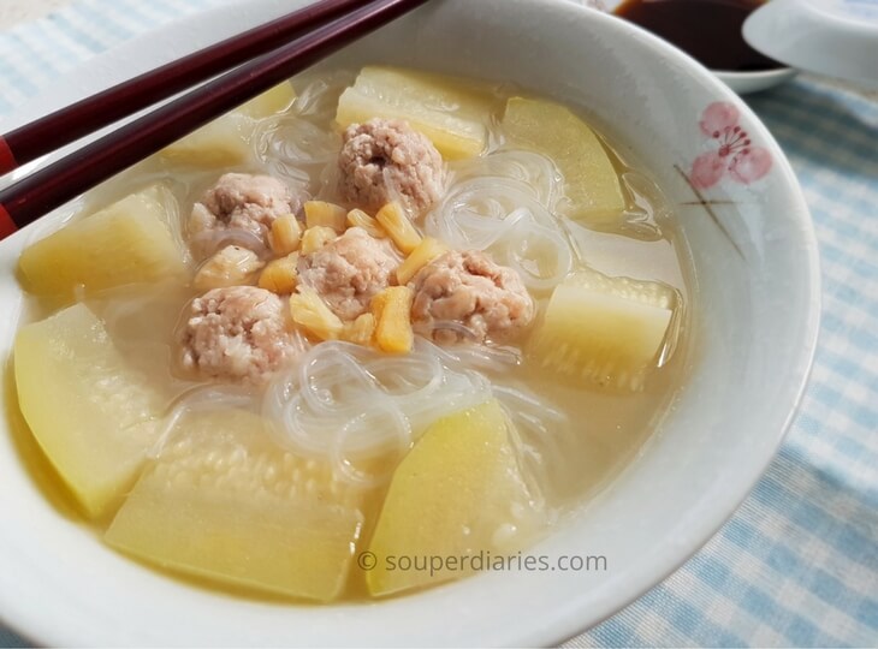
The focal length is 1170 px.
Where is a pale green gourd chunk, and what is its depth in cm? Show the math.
Location: (241, 511)
Edge pixels: (137, 482), (356, 540)
Apparent size = √((356 - 137)² + (540 - 482)²) = 227 px
Physical size ≈ 4.6 cm
Depth = focal length × physical size / apparent size = 1170 × 4.6 / 227 = 23.7 cm
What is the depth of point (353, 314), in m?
0.271
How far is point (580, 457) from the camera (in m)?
0.253
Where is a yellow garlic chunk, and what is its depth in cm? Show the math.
Location: (314, 315)
Edge pixels: (294, 295), (339, 337)
Apparent size = √((339 - 294)² + (337 - 295)²) = 62 px
Physical size ≈ 1.4 cm
Depth = focal length × physical size / apparent size = 1170 × 1.4 / 62 = 26.4 cm
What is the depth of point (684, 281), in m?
0.278
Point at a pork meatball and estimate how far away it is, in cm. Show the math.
Location: (469, 299)
Edge pixels: (415, 295), (533, 305)
Apparent size = √((533 - 415)² + (305 - 295)²) = 118 px
Physical size ≈ 2.7 cm
Depth = focal length × physical size / apparent size = 1170 × 2.7 / 118 = 26.8 cm
